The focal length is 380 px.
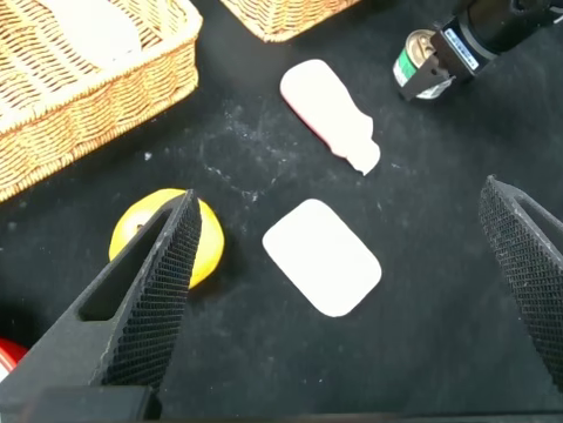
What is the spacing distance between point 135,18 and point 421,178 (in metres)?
0.30

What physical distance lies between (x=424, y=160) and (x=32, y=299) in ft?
1.12

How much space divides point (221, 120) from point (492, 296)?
0.29 m

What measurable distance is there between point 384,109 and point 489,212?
0.30 m

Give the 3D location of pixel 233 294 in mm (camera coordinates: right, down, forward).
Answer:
(-34, 61, 283)

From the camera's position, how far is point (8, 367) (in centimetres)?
18.6

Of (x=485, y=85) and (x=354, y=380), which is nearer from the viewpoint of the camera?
(x=354, y=380)

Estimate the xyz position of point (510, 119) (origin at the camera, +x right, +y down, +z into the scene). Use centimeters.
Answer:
(26.5, -10.6, 41.6)

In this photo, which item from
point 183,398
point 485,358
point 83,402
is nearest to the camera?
point 83,402

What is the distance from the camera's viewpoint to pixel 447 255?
12.93 inches

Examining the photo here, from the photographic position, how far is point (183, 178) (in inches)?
12.27

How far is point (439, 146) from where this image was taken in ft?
1.24

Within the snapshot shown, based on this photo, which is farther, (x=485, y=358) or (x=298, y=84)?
(x=298, y=84)

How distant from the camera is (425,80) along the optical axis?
351mm

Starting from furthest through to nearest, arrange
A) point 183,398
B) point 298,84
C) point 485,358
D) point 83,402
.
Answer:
point 298,84
point 485,358
point 183,398
point 83,402

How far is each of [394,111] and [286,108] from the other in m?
0.12

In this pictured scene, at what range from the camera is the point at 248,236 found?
0.30 m

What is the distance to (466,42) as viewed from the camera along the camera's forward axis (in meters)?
0.31

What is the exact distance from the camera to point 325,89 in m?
0.35

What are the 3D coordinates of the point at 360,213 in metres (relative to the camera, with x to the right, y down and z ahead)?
(0.070, 0.002, 0.329)

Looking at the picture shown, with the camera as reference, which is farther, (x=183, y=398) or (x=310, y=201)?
(x=310, y=201)

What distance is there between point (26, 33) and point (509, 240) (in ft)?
1.27

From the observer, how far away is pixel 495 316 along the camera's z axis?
314 mm
